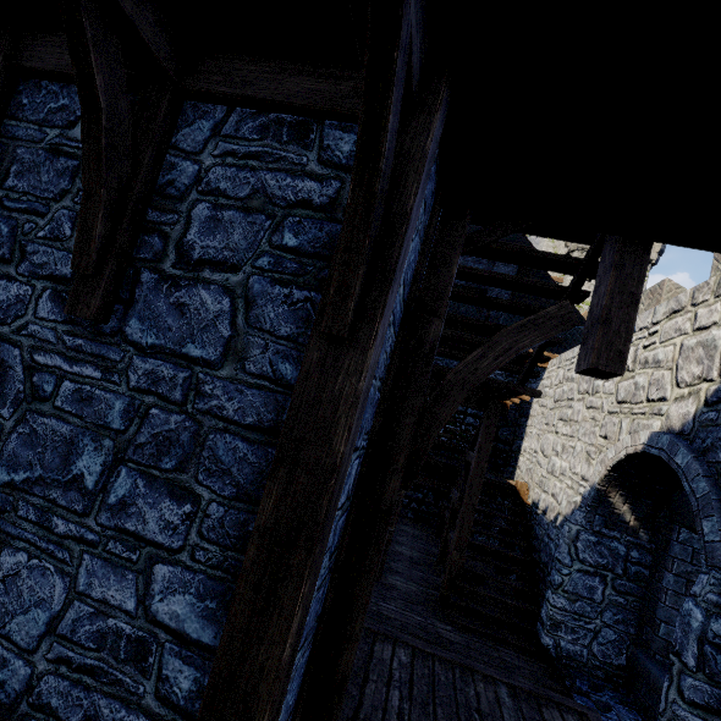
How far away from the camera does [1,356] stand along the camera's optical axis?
246 cm

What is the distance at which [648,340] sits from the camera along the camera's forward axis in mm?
6113

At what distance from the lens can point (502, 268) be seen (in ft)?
58.6

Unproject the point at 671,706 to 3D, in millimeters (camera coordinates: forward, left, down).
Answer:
(3402, -2793, 3112)

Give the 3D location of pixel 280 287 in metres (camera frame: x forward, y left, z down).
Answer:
(2.21, 0.45, -0.41)

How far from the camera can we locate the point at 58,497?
2.24m

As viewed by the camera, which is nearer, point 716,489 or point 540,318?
point 540,318

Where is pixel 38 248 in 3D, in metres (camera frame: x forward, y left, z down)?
(2.54, 2.06, -0.71)

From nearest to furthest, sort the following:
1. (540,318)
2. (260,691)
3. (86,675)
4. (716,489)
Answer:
(260,691) < (86,675) < (540,318) < (716,489)

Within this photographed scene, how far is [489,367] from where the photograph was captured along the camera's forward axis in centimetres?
318

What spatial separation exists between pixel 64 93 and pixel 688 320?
6971 mm

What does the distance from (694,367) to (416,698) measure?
17.1 feet

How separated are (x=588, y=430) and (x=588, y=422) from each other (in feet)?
0.63

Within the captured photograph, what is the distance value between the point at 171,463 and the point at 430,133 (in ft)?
7.37

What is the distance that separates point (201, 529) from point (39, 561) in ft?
3.28

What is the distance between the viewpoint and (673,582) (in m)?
5.56

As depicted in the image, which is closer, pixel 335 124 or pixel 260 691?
pixel 260 691

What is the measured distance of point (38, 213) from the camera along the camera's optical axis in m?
2.58

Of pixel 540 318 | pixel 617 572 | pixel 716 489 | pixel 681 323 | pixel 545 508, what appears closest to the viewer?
pixel 540 318

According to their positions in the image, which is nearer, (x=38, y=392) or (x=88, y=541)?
(x=88, y=541)

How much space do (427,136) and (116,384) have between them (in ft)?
7.25

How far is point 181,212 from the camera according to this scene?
7.88 ft

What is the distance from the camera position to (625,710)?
17.8 ft
